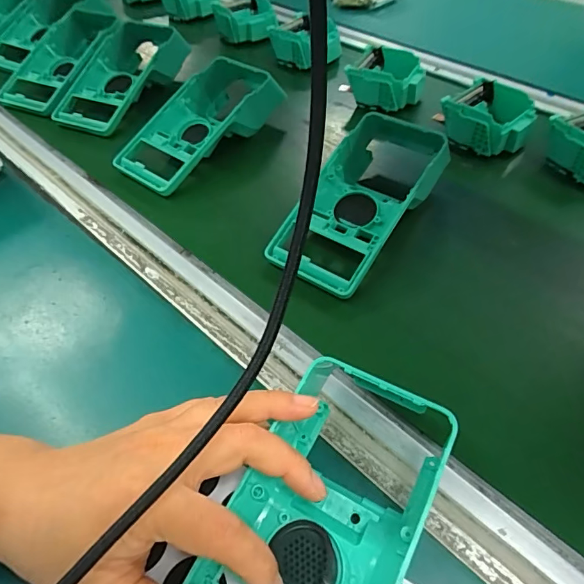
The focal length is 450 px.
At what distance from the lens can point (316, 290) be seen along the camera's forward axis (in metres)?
0.341

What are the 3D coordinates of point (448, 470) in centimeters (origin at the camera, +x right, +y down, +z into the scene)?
(9.0, 10.2, 25.6)

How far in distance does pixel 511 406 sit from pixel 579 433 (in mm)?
40

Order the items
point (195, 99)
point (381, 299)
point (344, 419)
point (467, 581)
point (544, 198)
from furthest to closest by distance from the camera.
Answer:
1. point (195, 99)
2. point (544, 198)
3. point (381, 299)
4. point (344, 419)
5. point (467, 581)

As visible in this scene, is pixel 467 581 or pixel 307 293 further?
pixel 307 293

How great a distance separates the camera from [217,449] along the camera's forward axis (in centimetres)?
19.8

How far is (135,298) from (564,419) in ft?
1.014

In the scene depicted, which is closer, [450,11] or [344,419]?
[344,419]

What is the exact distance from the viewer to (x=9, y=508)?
193mm

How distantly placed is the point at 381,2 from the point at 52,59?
18.90 inches

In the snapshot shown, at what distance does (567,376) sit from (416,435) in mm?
114

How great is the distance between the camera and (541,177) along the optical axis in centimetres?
43.1

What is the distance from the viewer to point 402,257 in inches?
14.63

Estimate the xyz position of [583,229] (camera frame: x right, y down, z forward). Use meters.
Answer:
(0.246, -0.053, 0.377)

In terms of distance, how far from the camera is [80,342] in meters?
0.321

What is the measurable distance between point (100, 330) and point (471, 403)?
26.4 cm

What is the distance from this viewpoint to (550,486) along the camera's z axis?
0.859 feet

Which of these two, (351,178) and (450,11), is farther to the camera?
(450,11)

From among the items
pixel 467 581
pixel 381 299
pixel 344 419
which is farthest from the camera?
pixel 381 299

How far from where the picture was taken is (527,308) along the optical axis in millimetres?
331

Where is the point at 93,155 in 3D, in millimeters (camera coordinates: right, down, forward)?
(-214, -148, 484)

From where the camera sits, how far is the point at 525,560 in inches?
8.88

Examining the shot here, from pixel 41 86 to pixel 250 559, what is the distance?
0.593m
